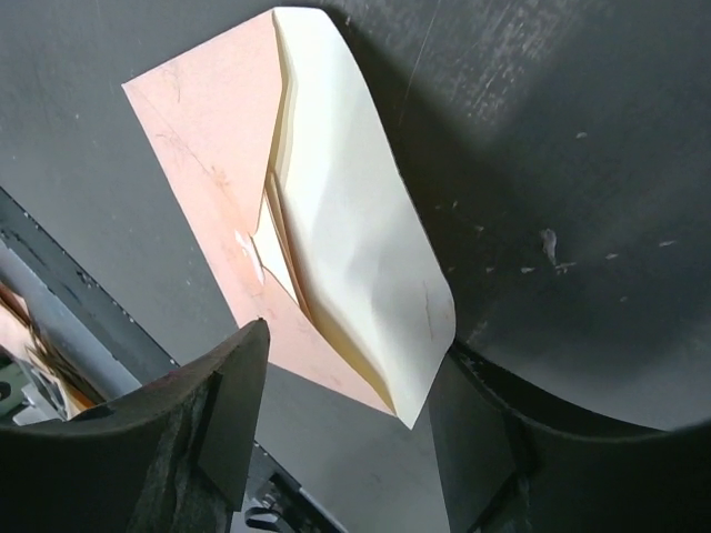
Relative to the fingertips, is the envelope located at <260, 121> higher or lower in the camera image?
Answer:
higher
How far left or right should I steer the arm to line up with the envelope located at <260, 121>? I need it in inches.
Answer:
left by 1.2in
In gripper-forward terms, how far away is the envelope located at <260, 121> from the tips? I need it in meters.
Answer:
roughly 0.060m
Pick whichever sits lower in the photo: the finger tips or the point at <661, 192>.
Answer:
the finger tips
